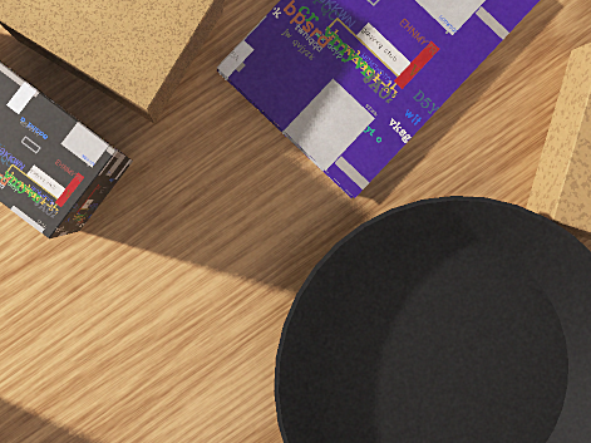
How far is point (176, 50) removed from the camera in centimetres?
39.1

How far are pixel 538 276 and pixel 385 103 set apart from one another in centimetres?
16.2

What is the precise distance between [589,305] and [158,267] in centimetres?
29.2

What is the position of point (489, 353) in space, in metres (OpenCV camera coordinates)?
(0.135, 0.092, 0.495)

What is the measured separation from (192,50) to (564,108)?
26.1 cm

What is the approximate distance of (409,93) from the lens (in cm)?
47.4

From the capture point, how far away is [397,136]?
473 millimetres

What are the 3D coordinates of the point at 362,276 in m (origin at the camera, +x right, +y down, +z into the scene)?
(0.046, 0.038, 0.481)

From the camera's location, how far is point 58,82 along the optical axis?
449 millimetres

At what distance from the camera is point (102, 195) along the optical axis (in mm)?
433

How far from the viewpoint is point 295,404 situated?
0.455 metres

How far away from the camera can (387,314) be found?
19.05 inches

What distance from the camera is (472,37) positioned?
479 mm
